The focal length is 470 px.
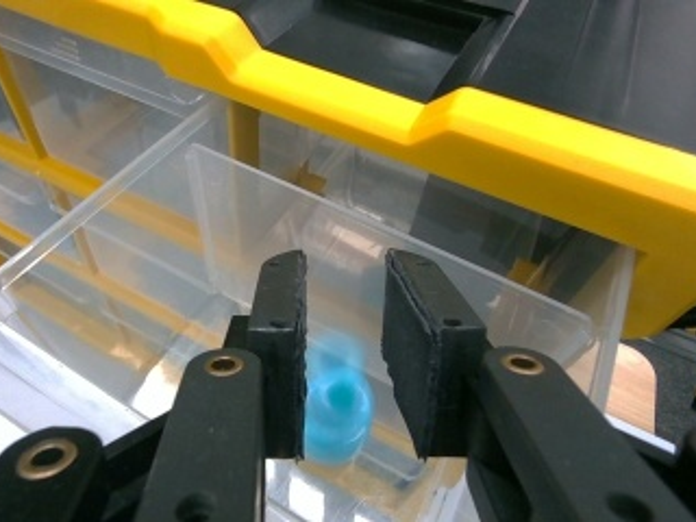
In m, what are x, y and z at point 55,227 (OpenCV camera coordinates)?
(-0.066, -0.008, 0.101)

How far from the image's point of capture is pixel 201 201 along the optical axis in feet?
0.486

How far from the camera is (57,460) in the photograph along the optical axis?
0.184 ft

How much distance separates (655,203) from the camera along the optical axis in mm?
105

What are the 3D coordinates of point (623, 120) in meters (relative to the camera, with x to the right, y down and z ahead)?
(0.065, -0.033, 0.117)

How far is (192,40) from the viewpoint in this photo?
0.125 m

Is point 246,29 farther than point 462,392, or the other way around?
point 246,29

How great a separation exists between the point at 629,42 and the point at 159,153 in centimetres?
13.9

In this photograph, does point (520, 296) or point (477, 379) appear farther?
point (520, 296)

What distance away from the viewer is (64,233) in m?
0.102

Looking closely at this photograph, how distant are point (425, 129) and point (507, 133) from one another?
1.9 cm

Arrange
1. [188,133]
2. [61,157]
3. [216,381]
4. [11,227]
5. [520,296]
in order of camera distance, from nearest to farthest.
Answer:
[216,381], [520,296], [188,133], [61,157], [11,227]

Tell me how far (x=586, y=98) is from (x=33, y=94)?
21.1 cm

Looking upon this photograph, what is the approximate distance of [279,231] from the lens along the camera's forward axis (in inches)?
5.26

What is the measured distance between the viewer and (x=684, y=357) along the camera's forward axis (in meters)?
1.234

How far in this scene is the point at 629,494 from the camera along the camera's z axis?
0.164ft
